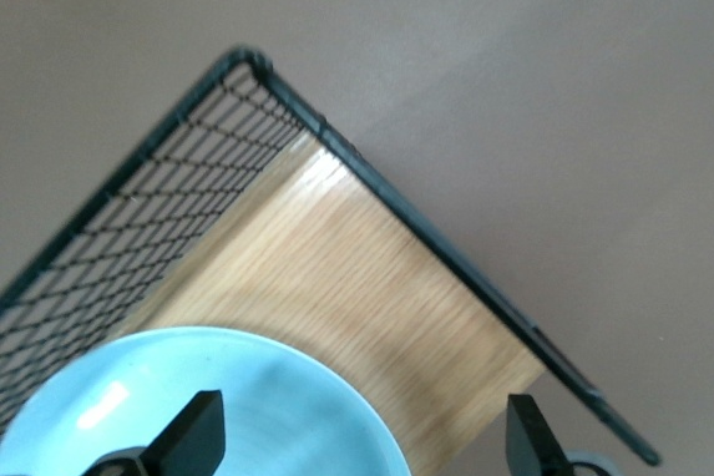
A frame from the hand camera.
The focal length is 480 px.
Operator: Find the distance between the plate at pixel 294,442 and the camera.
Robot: 21.7 cm
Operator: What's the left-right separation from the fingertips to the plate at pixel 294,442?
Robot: 3.7 cm left
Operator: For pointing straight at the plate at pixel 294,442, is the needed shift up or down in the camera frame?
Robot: Down
